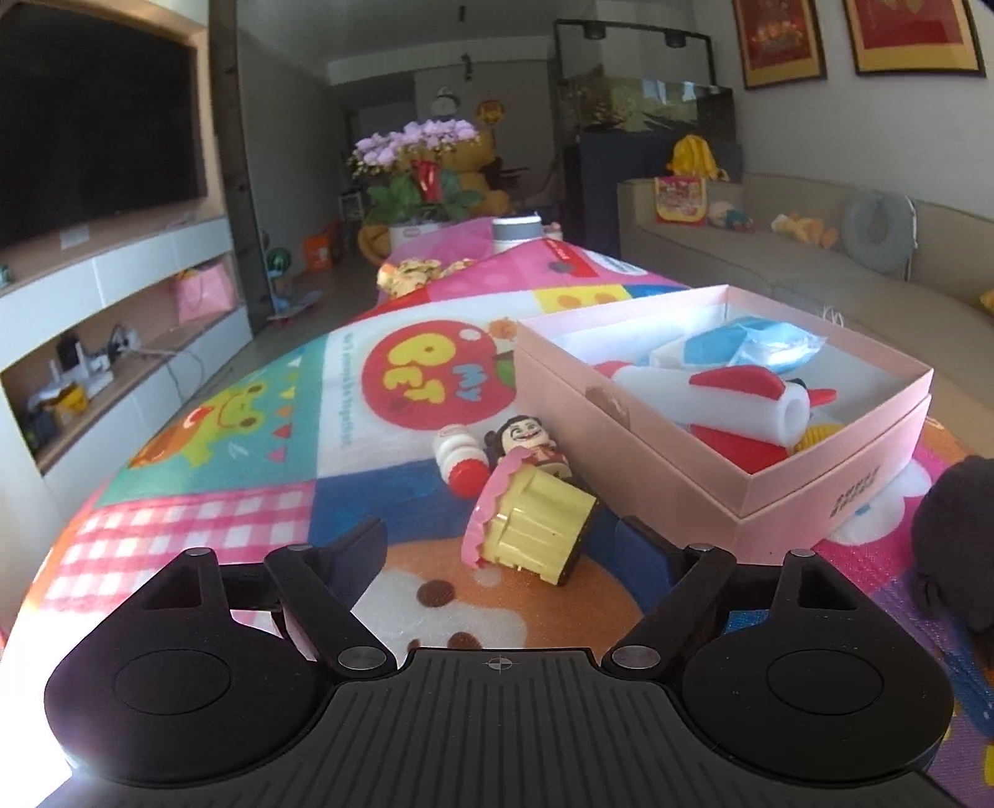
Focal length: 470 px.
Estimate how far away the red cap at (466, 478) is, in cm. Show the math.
Physical size: about 2.2 cm
Opposite edges: (458, 496), (477, 459)
Size in pixels = sqrt((477 - 458)^2 + (496 - 459)^2) = 42 px
Distance from the camera = focal length * physical size / size in pixels = 470 * 2.2 / 42 = 24.6 cm
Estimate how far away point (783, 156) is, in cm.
174.4
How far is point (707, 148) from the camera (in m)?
1.962
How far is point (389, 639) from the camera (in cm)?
16.7
